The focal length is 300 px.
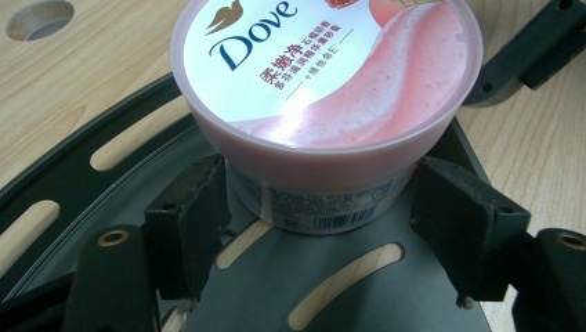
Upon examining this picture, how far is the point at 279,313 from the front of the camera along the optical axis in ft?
0.393

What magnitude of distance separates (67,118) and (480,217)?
213 mm

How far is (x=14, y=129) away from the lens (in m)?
0.176

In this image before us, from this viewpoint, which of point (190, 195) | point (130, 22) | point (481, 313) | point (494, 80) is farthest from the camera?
point (130, 22)

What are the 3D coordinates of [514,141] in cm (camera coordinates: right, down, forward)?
(11.5, -1.3, 15.5)

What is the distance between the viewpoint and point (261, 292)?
124mm

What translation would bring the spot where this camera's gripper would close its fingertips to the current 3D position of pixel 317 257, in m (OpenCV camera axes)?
(0.001, 0.032, 0.016)

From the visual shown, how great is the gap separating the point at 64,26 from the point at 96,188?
160mm

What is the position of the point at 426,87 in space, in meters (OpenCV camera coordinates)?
(0.037, -0.022, 0.082)

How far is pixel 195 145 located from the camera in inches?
6.24

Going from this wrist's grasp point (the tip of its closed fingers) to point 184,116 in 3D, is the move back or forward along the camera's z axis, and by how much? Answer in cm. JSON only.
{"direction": "forward", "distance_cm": 4.5}

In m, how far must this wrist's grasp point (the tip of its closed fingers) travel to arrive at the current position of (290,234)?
0.033

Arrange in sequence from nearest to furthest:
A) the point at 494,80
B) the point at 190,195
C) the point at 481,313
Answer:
the point at 190,195
the point at 481,313
the point at 494,80

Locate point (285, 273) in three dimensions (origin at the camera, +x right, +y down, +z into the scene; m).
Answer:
(-0.003, 0.045, 0.127)

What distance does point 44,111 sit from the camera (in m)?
0.181

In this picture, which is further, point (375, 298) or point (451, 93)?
point (375, 298)

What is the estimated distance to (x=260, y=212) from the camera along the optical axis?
12.2 centimetres

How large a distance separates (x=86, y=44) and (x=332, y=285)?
0.228 meters

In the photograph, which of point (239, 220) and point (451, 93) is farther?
point (239, 220)

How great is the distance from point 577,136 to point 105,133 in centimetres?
23.0

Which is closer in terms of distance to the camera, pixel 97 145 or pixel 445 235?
pixel 445 235

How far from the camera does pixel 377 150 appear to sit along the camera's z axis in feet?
0.225

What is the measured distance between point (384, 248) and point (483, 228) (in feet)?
0.224

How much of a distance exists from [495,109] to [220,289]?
0.170 meters

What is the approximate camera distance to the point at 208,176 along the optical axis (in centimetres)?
8.4

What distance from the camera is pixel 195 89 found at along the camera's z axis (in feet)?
0.246

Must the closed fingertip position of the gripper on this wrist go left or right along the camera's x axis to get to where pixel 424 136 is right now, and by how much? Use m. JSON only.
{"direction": "right", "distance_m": 0.022}
